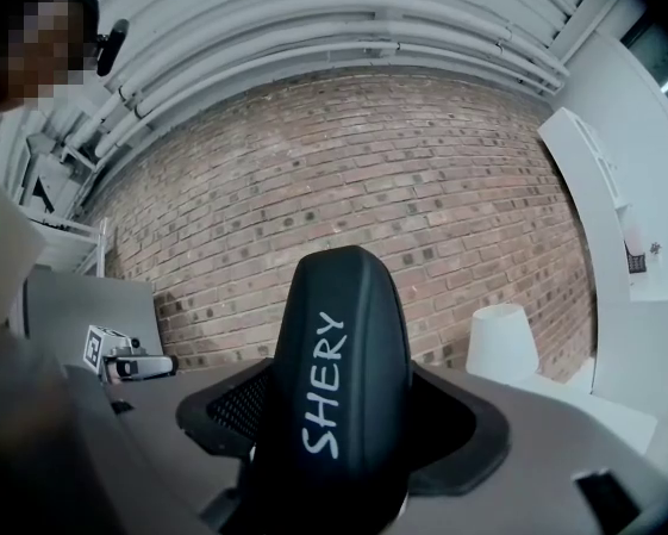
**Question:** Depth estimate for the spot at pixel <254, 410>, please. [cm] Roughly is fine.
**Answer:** Estimated at 7 cm.

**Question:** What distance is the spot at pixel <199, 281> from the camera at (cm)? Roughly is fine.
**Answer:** Its depth is about 63 cm.

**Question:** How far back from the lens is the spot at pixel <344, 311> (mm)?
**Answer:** Around 85 mm.

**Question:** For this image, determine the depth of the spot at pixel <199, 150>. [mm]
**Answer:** 737 mm from the camera.

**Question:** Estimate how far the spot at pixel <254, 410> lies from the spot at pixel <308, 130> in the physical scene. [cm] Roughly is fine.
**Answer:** 93 cm or so.

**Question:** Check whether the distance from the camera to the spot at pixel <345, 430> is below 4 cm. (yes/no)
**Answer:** no

